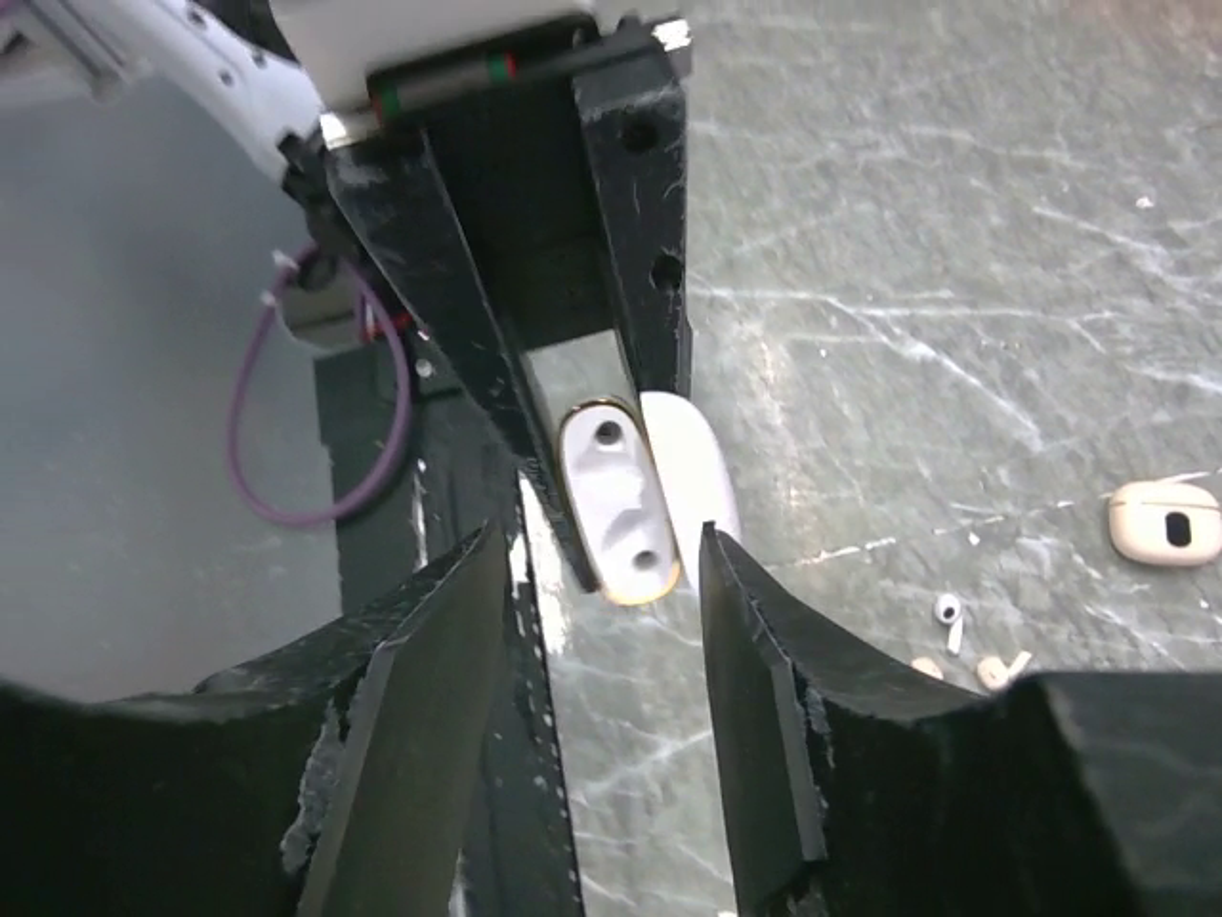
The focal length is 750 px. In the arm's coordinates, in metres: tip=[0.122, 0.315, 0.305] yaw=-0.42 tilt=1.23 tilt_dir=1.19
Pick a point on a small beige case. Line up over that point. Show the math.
Small beige case: pixel (1165, 524)
Going straight down, the gripper lands at: (627, 587)
Error right in the picture ≈ 0.258 m
Error up in the picture ≈ 0.067 m
Picture right, in the arm's axes = (cos(yaw), sin(yaw)) = (cos(-0.42), sin(-0.42)) = (0.913, -0.408)
Picture up, in the arm's axes = (-sin(yaw), cos(yaw)) = (0.408, 0.913)
Move = error right × picture right + error up × picture up = 0.258 × (0.913, -0.408) + 0.067 × (0.408, 0.913) = (0.263, -0.044) m
Goal = tip + move = (0.122, 0.315) + (0.263, -0.044) = (0.385, 0.271) m
Length of the move = √(0.263² + (-0.044)²) = 0.267 m
Lined up before the move (within 0.02 m)? 0.267 ≥ 0.02, so no
